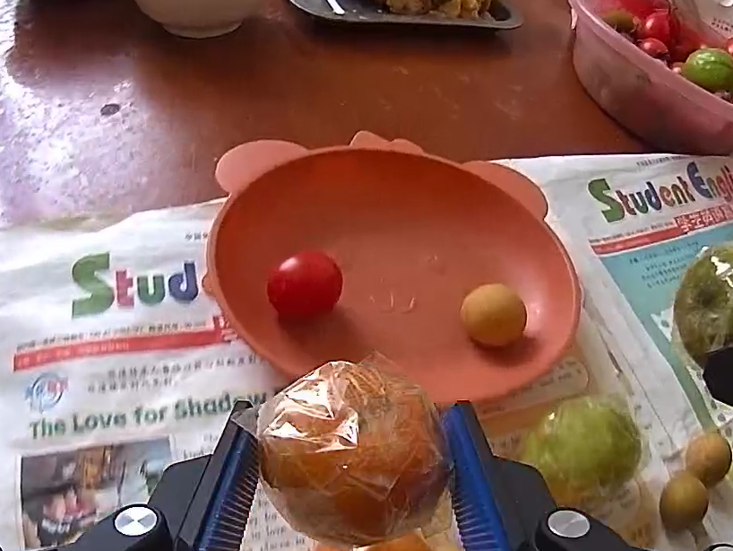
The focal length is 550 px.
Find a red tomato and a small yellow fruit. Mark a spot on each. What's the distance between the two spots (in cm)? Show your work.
Red tomato: pixel (306, 284), depth ≈ 20.9 cm
Small yellow fruit: pixel (494, 318), depth ≈ 21.9 cm
Difference across the image ≈ 7.6 cm
Depth difference = 21.9 − 20.9 = 1.0 cm
Distance = √(difference across the image² + depth difference²) = √(7.6² + 1.0²) = 7.7 cm
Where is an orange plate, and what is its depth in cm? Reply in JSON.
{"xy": [422, 244], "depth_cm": 26.1}
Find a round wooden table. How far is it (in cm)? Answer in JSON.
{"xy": [99, 136], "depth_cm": 28.3}
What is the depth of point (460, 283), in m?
0.251
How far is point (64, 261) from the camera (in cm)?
22.1
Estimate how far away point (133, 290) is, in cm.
21.9
